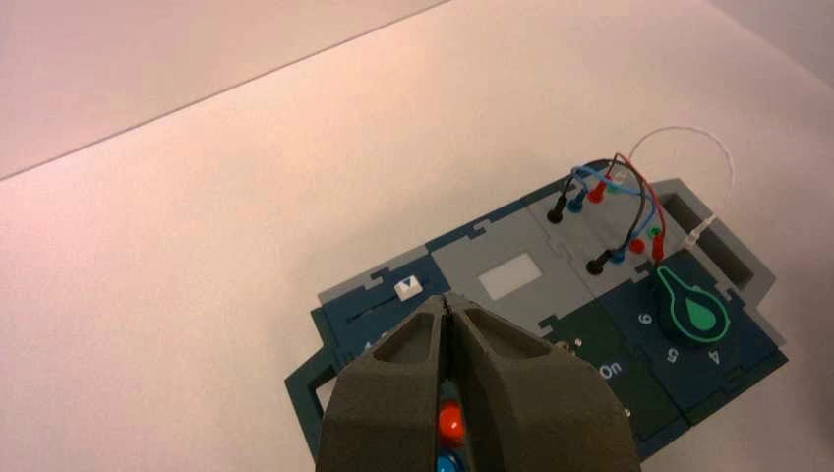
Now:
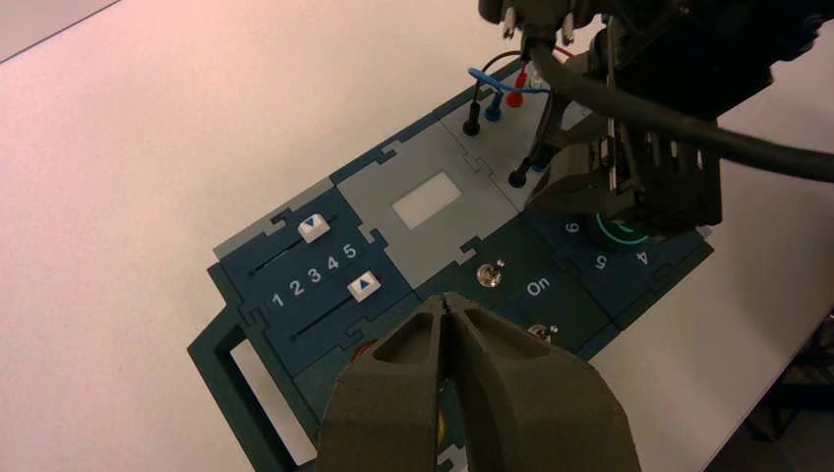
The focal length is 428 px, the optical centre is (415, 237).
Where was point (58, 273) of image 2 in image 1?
[170, 297]
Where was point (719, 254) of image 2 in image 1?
[791, 366]
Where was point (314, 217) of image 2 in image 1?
[411, 278]
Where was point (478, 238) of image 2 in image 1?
[555, 317]
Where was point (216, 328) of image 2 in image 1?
[312, 366]
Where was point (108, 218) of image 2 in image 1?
[219, 255]
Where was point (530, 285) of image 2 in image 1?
[602, 368]
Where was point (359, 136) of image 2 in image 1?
[444, 210]
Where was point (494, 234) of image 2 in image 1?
[570, 315]
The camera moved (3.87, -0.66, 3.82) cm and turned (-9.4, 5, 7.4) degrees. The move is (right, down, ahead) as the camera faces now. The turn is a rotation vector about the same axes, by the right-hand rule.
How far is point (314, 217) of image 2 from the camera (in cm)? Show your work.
Match in image 1: (411, 278)
Lens distortion: small
Corrected for the turn = (411, 278) rotated by (9.4, -5, -7.4) degrees = (374, 210)
Shift in x = 374 − 314 = 60 px
Pixels from centre = 374 − 415 = -41 px
Depth = (focal length × move right − pixels from centre × move ahead) ÷ shift = (428 × 3.87 − (-41) × 3.82) ÷ 60 = (1656.36 − (-156.62)) ÷ 60 = 1812.98 ÷ 60 = 30.2 cm
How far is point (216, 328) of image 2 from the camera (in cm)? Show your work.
Match in image 1: (312, 366)
Lens distortion: small
Corrected for the turn = (312, 366) rotated by (9.4, -5, -7.4) degrees = (289, 309)
Shift in x = 289 − 216 = 73 px
Pixels from centre = 289 − 415 = -126 px
Depth = (focal length × move right − pixels from centre × move ahead) ÷ shift = (428 × 3.87 − (-126) × 3.82) ÷ 73 = (1656.36 − (-481.32)) ÷ 73 = 2137.68 ÷ 73 = 29.3 cm
